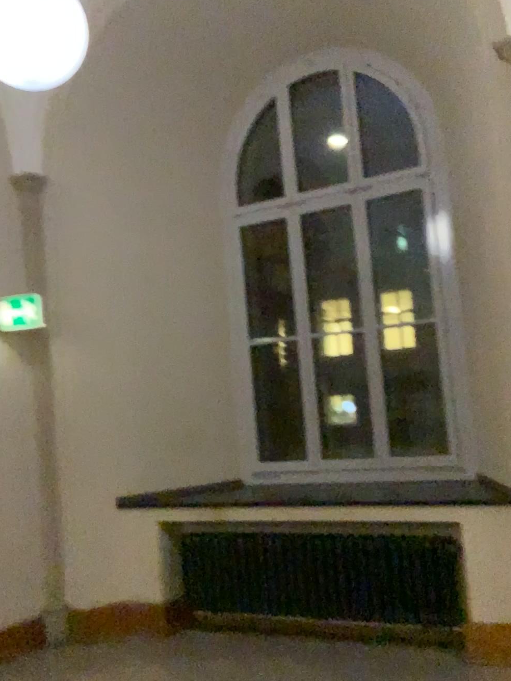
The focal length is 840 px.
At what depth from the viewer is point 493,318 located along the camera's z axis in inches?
181

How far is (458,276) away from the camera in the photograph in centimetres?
494

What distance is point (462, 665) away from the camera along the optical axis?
4.47m

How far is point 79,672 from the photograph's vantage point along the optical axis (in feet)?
15.5

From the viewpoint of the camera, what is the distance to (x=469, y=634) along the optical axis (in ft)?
15.5

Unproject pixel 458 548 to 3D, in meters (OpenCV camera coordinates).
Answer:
(1.17, 1.20, 4.85)

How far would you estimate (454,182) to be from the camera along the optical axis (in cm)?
476

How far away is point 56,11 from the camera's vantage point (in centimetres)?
348

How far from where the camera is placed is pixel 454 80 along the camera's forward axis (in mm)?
4580

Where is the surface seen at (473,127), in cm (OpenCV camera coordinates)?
(118, -115, 455)

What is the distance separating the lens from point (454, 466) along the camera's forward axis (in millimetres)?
4988
